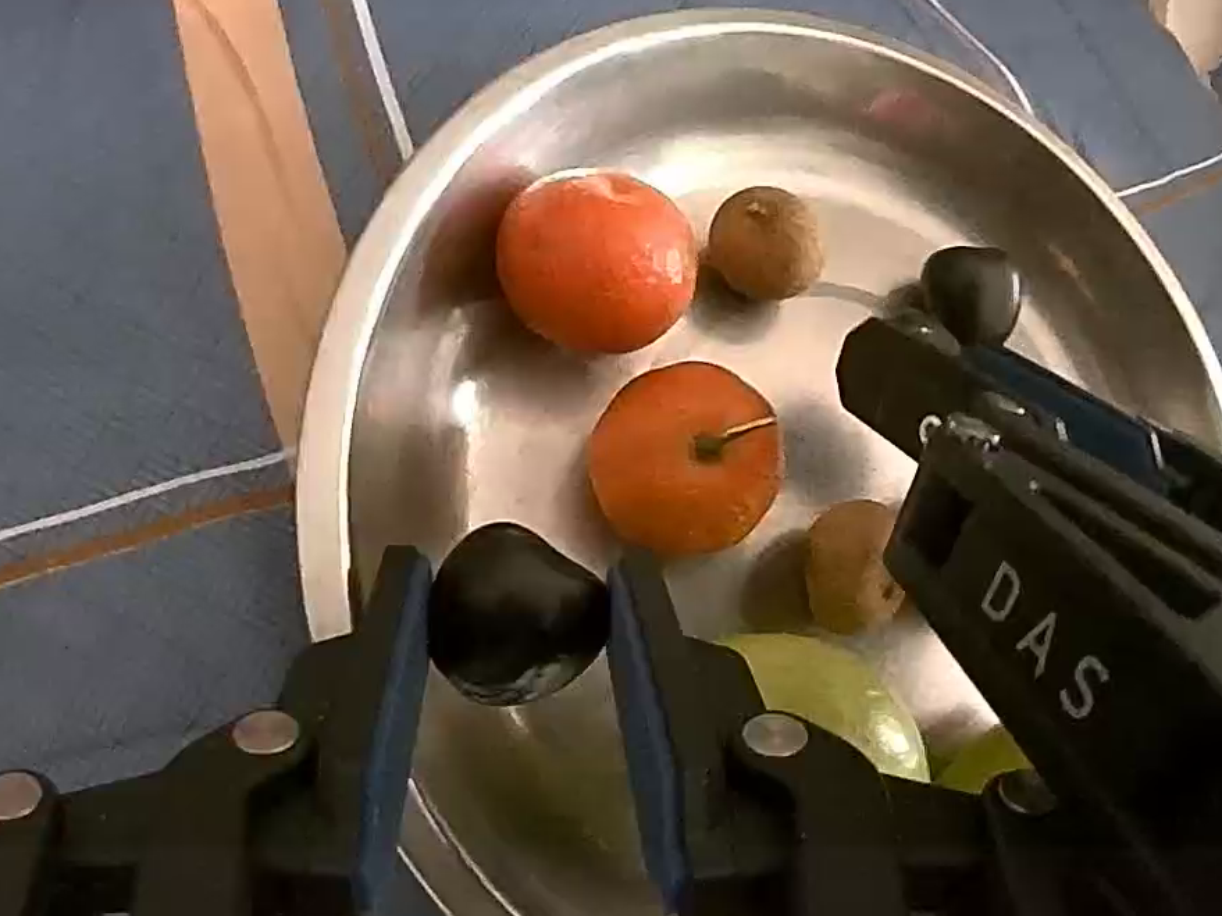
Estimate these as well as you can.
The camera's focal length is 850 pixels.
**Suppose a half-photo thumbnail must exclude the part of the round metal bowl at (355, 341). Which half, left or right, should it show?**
Right.

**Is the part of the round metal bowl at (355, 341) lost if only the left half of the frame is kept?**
No.

